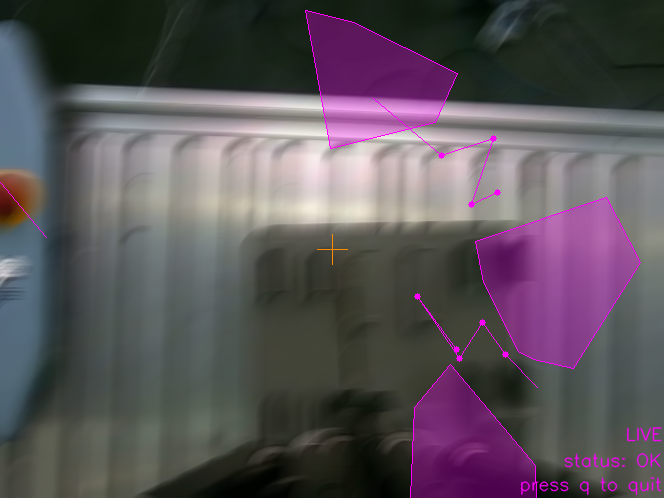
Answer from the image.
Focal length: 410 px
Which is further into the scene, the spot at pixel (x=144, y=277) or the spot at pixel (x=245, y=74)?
The spot at pixel (x=245, y=74).
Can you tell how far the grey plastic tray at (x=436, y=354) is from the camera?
32.0 cm.
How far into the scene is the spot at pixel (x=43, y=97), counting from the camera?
28.8 cm.
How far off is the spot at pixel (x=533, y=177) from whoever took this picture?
33.7 cm.
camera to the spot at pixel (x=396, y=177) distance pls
33.1 cm.
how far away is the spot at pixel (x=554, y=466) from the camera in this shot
32.8 cm.
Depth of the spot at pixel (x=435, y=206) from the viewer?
33.3 cm.
